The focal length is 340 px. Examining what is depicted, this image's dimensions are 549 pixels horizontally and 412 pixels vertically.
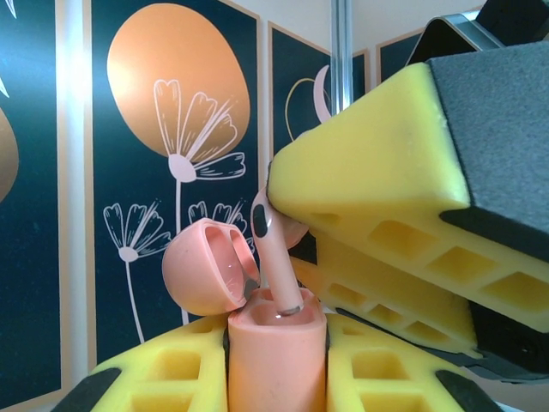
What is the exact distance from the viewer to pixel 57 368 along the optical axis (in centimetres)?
43.2

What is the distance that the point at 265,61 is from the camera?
0.697 metres

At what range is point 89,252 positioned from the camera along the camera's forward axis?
0.461 m

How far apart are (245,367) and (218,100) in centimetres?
60.0

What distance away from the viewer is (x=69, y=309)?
444 mm

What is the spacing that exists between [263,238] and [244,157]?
0.594 metres

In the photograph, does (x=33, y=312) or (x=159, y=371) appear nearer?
(x=159, y=371)

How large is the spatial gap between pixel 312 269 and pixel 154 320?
499 millimetres

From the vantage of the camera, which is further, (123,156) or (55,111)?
(123,156)

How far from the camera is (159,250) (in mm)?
528

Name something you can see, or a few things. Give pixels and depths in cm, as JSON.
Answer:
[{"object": "case", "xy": [274, 342], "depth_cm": 6.3}, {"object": "earbud", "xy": [276, 262], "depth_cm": 7.2}]

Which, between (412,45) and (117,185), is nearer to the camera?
(117,185)

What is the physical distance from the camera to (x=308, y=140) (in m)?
0.075

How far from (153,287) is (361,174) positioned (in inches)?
20.50

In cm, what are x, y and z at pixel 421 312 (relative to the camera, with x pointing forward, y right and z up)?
(8.8, 3.9, -2.7)

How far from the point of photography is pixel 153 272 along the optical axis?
1.721ft

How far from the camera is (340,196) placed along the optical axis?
6.4cm

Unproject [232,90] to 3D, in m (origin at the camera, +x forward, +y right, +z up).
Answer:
(0.637, -0.075, 0.220)
